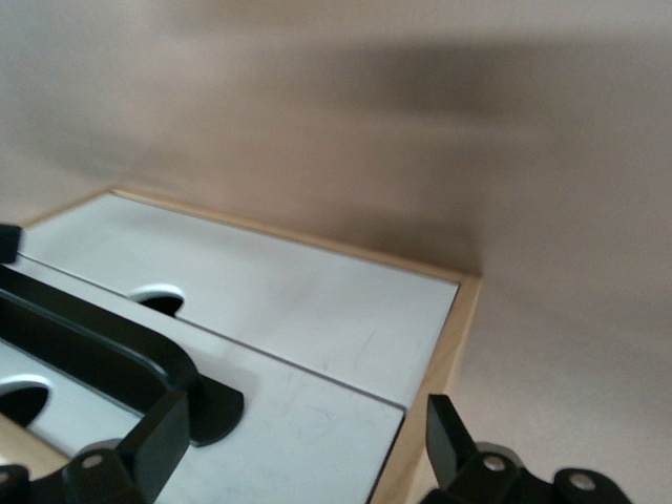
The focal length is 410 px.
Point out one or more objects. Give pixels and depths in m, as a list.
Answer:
- handle (99, 341): 0.190 m
- white panels (274, 306): 0.249 m

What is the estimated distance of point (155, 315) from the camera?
0.804ft

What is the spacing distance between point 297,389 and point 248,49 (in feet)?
0.67

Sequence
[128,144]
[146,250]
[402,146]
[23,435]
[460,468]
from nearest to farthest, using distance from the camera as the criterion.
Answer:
1. [460,468]
2. [23,435]
3. [402,146]
4. [146,250]
5. [128,144]

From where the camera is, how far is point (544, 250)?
23.0 centimetres

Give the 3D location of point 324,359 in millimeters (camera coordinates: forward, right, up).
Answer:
(214, -7, -56)

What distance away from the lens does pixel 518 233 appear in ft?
0.76

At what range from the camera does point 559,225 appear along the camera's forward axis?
0.22 meters

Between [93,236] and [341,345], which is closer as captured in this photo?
[341,345]

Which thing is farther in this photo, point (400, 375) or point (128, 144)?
point (128, 144)

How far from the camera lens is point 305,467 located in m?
0.17

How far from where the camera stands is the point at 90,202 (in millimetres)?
371

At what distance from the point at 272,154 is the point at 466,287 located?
0.517 ft

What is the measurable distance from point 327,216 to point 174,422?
179 mm

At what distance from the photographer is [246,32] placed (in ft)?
0.81

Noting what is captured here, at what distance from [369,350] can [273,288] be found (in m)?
0.08

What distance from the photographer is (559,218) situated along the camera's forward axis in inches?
8.60

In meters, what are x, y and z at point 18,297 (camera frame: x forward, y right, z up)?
(0.213, -0.169, -0.023)
